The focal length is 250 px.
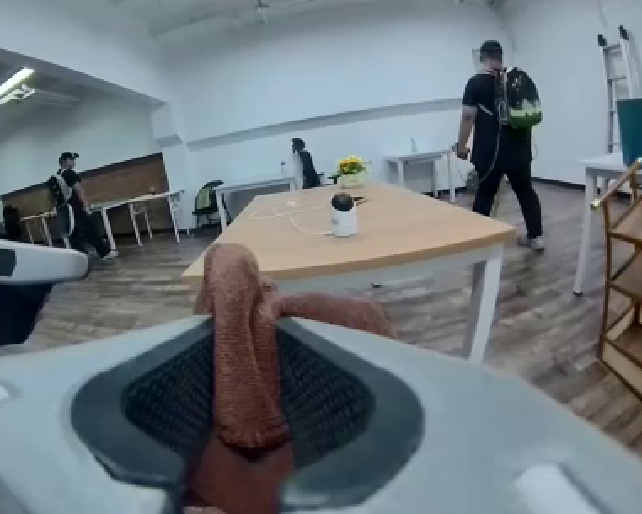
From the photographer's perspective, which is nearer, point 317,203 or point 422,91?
point 317,203

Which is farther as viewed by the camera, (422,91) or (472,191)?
(472,191)

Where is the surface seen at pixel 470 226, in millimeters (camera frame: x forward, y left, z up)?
(634, -381, 61)

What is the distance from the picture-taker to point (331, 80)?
10.113 feet

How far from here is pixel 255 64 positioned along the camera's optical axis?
112.48 inches

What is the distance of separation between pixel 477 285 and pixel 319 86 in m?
3.471

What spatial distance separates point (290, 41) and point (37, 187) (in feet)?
18.483

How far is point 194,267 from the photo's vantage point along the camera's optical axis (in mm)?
589

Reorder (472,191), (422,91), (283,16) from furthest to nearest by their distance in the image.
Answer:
(472,191) → (422,91) → (283,16)

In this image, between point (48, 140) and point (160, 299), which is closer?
point (160, 299)

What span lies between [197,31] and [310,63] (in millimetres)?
1774

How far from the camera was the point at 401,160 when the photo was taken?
3.179 meters

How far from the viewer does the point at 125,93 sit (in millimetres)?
1976

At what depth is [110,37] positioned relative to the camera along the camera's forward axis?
1.416 m

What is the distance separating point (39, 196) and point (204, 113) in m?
4.059

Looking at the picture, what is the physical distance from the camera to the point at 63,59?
37.99 inches

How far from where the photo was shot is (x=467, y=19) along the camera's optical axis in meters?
2.860

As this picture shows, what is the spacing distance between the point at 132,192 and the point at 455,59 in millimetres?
5733

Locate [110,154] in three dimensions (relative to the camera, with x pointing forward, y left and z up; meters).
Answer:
(3.089, 3.520, 1.600)

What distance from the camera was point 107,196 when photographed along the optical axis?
11.090 feet

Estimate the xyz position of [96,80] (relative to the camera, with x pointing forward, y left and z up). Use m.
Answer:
(1.440, 2.136, 1.649)

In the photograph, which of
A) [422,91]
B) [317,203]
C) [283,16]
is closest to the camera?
[317,203]

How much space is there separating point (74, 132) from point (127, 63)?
95.74 inches
